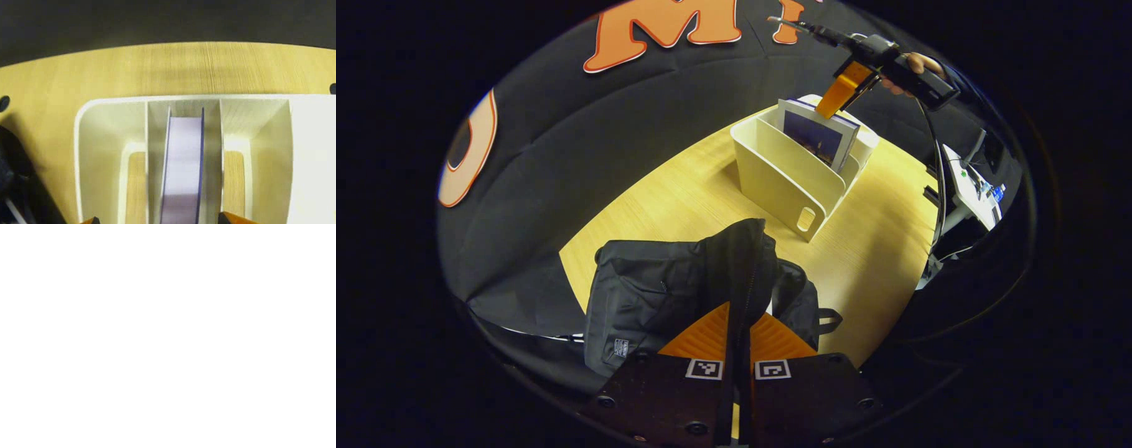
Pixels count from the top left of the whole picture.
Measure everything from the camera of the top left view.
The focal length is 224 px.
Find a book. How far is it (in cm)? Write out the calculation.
Location: (179, 192)
Endpoints: (161, 192), (201, 195)
Size in pixels = sqrt((201 - 161)^2 + (195 - 192)^2) = 40 px
Physical size ≈ 3.1 cm
Depth = focal length * physical size / size in pixels = 224 * 3.1 / 40 = 17.4 cm
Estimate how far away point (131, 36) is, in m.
0.457
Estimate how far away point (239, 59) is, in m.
0.455
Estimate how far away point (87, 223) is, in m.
0.131
